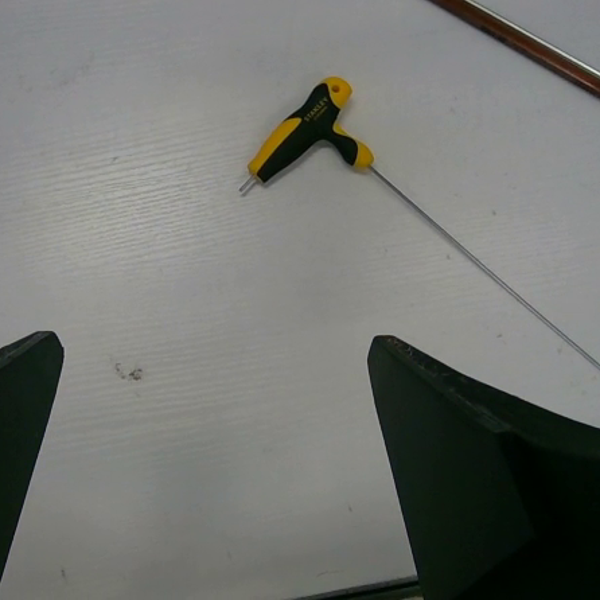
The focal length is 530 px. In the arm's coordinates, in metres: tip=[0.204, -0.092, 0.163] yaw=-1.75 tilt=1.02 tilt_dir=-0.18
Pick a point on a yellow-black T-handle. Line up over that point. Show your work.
Yellow-black T-handle: at (312, 123)
Going straight down, the gripper lands at: (225, 351)
Error right in the image ≈ 0.050 m
Error up in the image ≈ 0.130 m
Image right, in the arm's axes = (cos(yaw), sin(yaw)) = (cos(-1.75), sin(-1.75)) = (-0.178, -0.984)
Image up, in the arm's axes = (-sin(yaw), cos(yaw)) = (0.984, -0.178)
Move = error right · image right + error up · image up = 0.050 · (-0.178, -0.984) + 0.130 · (0.984, -0.178) = (0.119, -0.072) m
Goal = tip + move = (0.204, -0.092) + (0.119, -0.072) = (0.323, -0.164) m
Distance to move = √(0.119² + (-0.072)²) = 0.139 m
Already lined up (within 0.02 m)? 0.139 ≥ 0.02, so no
